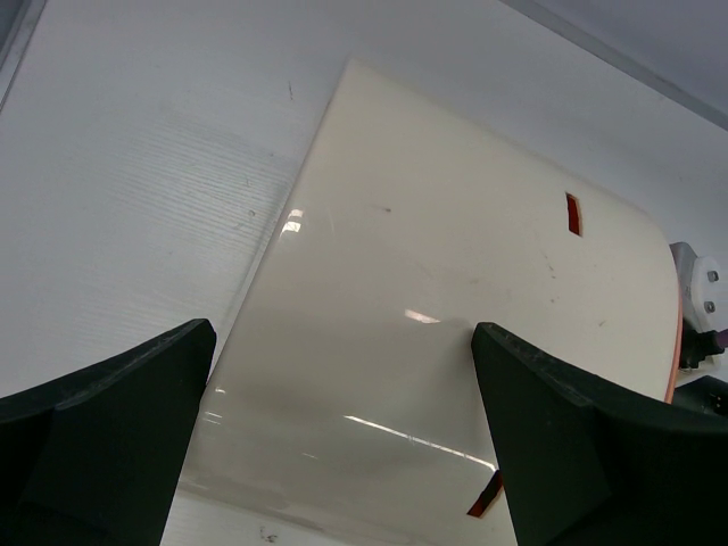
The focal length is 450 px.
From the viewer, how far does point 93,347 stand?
0.33m

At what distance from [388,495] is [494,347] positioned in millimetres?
59

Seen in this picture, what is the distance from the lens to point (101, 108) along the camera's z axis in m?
0.34

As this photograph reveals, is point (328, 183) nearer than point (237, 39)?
Yes

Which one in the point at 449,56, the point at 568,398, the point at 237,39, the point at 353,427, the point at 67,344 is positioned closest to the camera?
the point at 568,398

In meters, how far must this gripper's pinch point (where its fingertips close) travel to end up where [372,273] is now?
0.02

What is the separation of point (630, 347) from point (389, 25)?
15.18 inches

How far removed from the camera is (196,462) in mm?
129

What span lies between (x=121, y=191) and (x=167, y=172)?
0.04 meters

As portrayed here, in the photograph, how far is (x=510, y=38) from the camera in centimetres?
47.0

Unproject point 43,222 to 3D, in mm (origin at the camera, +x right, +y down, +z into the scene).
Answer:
(-236, -43, 328)

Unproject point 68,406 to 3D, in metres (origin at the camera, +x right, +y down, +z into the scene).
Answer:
(-0.050, 0.022, 0.076)

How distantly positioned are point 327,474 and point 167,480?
0.151 ft

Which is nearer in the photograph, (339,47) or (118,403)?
(118,403)

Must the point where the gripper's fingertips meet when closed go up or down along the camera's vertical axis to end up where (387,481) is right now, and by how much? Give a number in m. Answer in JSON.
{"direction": "down", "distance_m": 0.047}

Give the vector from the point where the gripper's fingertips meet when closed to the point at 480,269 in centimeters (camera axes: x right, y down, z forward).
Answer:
(4.7, -2.1, 0.2)

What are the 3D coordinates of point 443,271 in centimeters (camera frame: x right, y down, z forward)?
(2.8, -0.3, 14.7)

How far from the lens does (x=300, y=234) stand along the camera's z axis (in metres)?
0.14

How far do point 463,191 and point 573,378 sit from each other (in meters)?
0.08

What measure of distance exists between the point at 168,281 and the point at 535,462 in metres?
0.32

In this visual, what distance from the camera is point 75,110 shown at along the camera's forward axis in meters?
0.34

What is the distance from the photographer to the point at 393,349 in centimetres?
13.9

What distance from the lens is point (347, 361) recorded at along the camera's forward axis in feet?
0.45

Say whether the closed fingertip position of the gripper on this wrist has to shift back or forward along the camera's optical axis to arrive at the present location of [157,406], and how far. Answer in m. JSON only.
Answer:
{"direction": "back", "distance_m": 0.041}

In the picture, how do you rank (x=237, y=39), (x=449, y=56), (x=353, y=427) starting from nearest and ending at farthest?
(x=353, y=427), (x=237, y=39), (x=449, y=56)

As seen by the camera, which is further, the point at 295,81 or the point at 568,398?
the point at 295,81

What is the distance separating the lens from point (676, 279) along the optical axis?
0.586 feet
